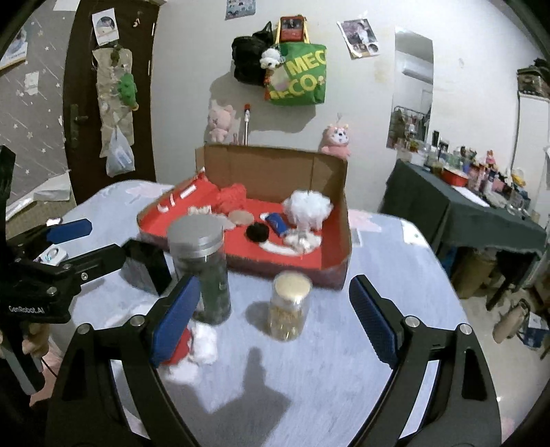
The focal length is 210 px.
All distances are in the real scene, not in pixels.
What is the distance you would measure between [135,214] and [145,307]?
0.976 feet

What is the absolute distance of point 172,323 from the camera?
7.5 cm

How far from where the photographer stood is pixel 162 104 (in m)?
1.306

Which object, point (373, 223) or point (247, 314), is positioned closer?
point (247, 314)

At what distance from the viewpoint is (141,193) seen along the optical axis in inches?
21.62

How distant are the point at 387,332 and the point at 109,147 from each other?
1.496 metres

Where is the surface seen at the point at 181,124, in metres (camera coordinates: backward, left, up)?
(-1.366, 0.685, 0.709)

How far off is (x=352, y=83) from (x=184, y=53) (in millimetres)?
1179

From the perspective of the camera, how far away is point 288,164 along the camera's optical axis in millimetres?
480

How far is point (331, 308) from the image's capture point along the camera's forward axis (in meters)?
0.261

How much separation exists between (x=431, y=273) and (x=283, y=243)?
0.296 metres

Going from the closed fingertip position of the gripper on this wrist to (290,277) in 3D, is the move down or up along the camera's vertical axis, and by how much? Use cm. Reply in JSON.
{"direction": "down", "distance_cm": 2.3}

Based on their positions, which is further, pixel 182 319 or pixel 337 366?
pixel 337 366

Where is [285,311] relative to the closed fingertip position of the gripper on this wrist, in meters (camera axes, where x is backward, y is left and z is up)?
(-0.064, -0.011, -0.053)

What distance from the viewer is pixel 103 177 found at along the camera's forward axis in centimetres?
104.8

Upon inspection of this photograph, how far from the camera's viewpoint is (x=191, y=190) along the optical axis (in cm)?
48.5

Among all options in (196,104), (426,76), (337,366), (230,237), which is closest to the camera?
(337,366)

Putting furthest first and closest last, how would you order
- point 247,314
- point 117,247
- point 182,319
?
point 247,314, point 117,247, point 182,319

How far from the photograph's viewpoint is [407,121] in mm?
1048

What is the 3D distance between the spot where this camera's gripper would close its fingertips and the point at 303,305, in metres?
0.085

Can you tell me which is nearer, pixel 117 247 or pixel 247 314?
pixel 117 247

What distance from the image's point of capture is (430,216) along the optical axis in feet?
2.377

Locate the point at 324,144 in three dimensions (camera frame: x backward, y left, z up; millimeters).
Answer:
(-1249, -320, 469)

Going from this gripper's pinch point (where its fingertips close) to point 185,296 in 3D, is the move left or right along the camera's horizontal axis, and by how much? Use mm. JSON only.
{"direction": "left", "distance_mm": 44}

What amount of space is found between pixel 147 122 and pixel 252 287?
5.500 ft

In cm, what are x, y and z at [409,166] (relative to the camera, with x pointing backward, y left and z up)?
(-99.4, -76.9, 29.8)

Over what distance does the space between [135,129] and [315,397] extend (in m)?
1.749
